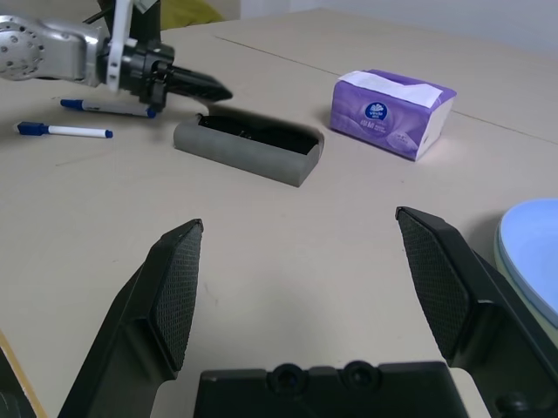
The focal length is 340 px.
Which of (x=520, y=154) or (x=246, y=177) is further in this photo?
(x=520, y=154)

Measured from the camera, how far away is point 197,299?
0.247 m

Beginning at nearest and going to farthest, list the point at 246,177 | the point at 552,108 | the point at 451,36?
the point at 246,177
the point at 552,108
the point at 451,36

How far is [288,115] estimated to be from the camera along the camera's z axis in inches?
19.23

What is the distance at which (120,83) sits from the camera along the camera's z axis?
36.4cm

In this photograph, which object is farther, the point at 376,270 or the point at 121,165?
the point at 121,165

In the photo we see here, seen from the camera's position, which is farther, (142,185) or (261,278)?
(142,185)

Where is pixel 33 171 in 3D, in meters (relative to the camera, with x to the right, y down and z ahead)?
(-0.248, -0.038, 0.350)

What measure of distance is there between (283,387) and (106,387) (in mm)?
36

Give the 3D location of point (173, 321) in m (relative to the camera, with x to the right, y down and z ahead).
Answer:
(-0.027, 0.031, 0.092)

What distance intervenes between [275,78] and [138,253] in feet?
1.414

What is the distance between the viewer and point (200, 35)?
788mm

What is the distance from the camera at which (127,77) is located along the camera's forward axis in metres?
0.361

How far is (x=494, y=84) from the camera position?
2.061 ft

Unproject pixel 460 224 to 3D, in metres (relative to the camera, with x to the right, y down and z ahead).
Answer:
(0.178, 0.015, 0.325)

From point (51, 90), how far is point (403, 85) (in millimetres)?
498

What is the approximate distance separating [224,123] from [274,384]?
0.373m

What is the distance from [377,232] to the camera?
310mm

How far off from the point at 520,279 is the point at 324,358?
14.5 cm

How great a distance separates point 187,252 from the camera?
0.365 ft

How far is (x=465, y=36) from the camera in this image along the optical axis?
88.4 centimetres

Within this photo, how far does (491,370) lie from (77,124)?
1.604 ft

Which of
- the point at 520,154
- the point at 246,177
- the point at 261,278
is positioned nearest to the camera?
the point at 261,278
